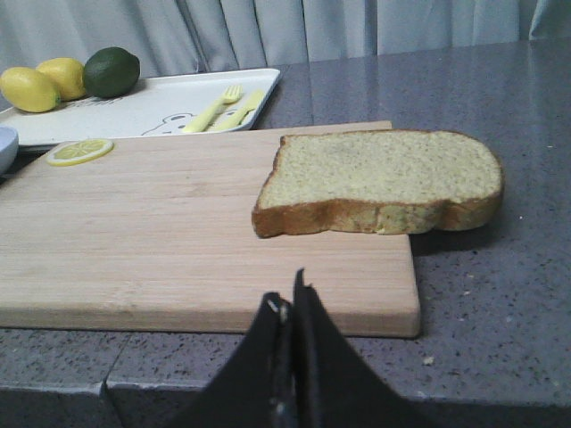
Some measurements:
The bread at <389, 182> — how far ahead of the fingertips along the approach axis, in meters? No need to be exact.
0.15
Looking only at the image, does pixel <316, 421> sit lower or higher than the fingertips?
lower
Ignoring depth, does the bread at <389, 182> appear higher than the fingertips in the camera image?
yes
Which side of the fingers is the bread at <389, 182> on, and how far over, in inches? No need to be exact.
right: 2
